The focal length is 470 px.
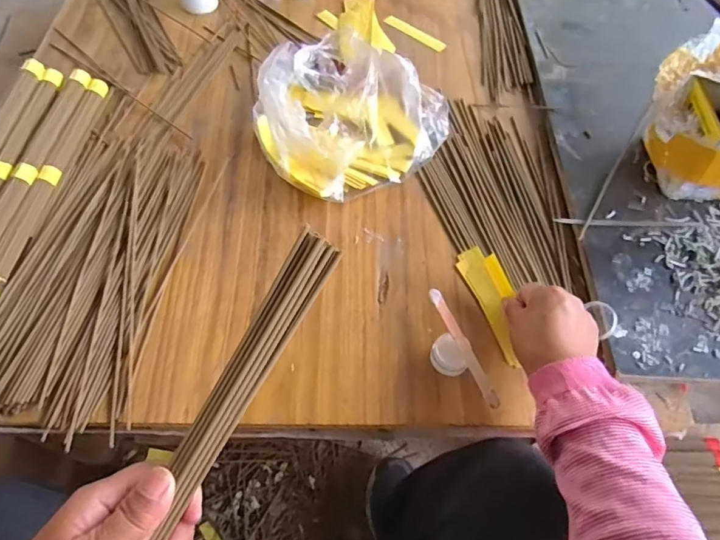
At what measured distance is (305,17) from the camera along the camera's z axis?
742mm

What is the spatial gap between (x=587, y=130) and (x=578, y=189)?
4.31 inches

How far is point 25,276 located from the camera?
1.586ft

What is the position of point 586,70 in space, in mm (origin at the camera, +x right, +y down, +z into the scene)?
(311, -274, 655)

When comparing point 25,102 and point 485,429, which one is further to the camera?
point 25,102

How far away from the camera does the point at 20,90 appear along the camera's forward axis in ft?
1.855

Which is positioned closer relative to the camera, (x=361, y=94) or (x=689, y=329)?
(x=689, y=329)

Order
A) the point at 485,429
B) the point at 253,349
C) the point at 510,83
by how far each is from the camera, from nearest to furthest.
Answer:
the point at 253,349, the point at 485,429, the point at 510,83

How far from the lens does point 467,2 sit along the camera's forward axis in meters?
0.749

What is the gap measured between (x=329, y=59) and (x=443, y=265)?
1.091 feet

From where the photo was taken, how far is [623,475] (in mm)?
306

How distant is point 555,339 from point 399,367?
0.145 metres

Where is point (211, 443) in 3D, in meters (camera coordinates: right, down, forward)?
(-0.079, 0.092, 0.251)

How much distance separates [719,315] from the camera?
465 millimetres

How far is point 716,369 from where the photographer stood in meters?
0.440

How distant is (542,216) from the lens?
1.771ft

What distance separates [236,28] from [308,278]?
0.609 meters

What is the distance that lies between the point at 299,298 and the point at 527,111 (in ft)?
1.636

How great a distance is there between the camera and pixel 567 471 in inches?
13.24

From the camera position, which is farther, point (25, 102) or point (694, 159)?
point (25, 102)

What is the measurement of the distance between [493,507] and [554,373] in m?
0.130

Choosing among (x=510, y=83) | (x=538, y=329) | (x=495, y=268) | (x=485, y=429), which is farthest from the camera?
(x=510, y=83)

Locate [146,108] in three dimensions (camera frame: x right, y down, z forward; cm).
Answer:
(-28.2, -21.3, 62.0)
